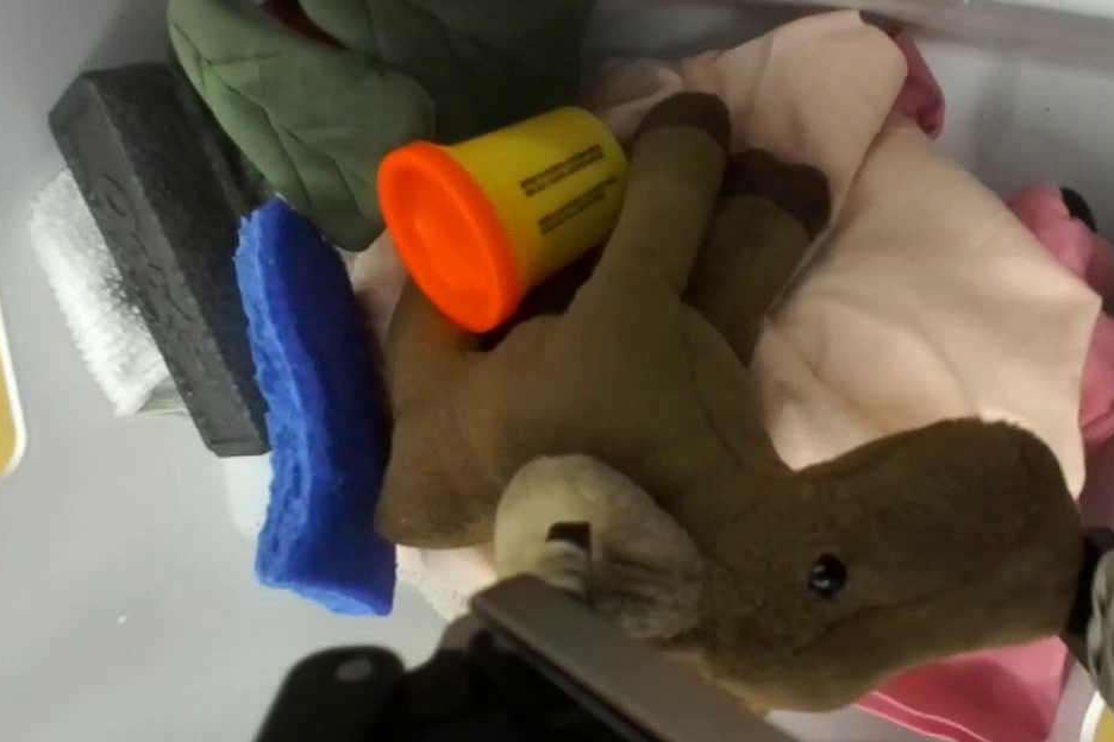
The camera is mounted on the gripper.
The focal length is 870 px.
What's the biggest dimension of the orange cap at 445,227 (cm)?

It's 4.6 centimetres long.

Measure the white bin at 101,646 to the dark grey block at 154,164, straight line. Use cm.

They're about 20.4 centimetres apart.

